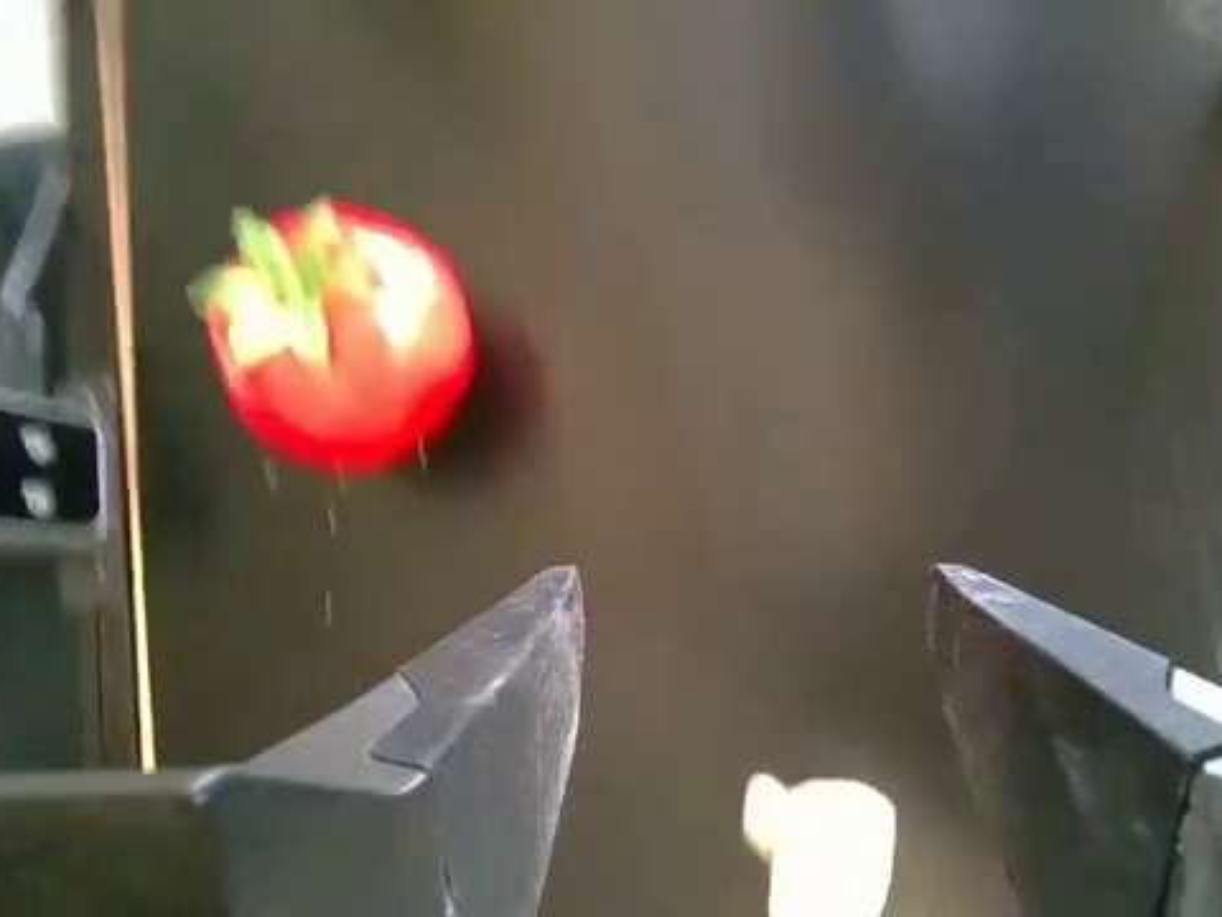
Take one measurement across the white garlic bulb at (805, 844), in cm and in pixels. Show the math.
Physical size ≈ 3.9 cm
Opposite edges: (749, 844), (894, 844)
Apparent size = 894 - 749 = 145 px
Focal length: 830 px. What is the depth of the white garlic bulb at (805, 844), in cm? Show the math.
Distance from the camera = focal length · physical size / apparent size = 830 · 3.9 / 145 = 22.3 cm
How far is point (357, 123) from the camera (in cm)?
29.3
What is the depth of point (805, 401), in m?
0.25
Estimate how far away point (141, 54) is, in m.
0.32
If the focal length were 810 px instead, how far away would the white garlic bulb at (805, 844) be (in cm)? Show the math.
Distance from the camera = focal length · physical size / apparent size = 810 · 3.9 / 145 = 21.8 cm
